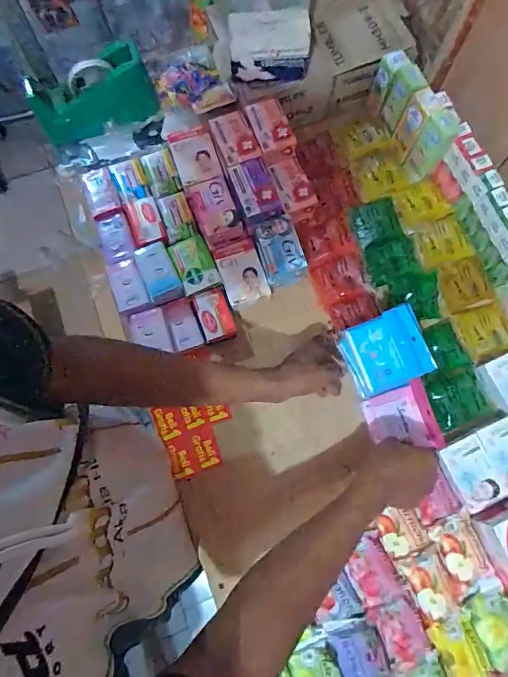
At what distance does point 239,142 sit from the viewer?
26.17 inches

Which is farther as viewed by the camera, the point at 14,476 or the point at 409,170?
the point at 409,170

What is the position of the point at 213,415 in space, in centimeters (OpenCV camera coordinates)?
(-6.2, 11.7, 66.0)

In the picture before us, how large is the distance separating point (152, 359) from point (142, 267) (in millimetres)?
206

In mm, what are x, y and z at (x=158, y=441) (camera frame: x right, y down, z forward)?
(-136, 147, 615)

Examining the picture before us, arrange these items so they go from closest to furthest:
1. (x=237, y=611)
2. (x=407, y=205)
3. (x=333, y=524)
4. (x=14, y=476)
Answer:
(x=14, y=476)
(x=237, y=611)
(x=333, y=524)
(x=407, y=205)

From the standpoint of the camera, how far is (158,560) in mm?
475

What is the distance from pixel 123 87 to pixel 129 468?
611 mm

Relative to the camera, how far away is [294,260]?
64.8cm

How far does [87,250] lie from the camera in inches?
64.03

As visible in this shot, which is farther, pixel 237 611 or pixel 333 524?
pixel 333 524

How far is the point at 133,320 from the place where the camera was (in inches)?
26.05

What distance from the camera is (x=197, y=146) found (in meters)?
0.68

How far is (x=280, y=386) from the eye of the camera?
548mm

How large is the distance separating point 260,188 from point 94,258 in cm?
113.2

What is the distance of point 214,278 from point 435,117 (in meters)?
0.41

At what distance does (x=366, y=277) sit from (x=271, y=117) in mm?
289

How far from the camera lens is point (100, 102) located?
729 mm

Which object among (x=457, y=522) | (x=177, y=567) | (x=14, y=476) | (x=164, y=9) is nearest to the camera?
(x=14, y=476)

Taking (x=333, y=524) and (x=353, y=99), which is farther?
(x=353, y=99)

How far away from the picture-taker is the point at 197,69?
738mm

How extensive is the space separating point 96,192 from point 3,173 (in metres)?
1.19

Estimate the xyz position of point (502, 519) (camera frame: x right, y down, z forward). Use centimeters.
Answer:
(31.8, 23.2, 55.7)
